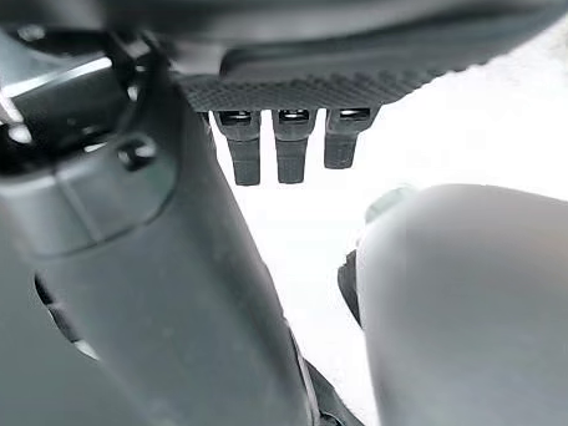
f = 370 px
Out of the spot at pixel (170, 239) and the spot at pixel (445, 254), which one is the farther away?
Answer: That's the spot at pixel (445, 254).
